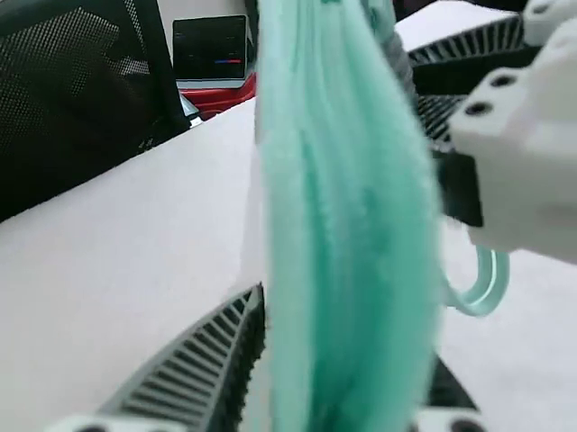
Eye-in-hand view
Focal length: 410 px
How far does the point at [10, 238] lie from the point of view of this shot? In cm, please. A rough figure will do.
39 cm
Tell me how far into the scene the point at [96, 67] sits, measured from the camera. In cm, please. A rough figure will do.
51 cm
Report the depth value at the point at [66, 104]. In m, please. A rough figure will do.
0.51 m
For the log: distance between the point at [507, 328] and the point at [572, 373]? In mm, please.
35 mm
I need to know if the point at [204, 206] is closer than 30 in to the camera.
yes
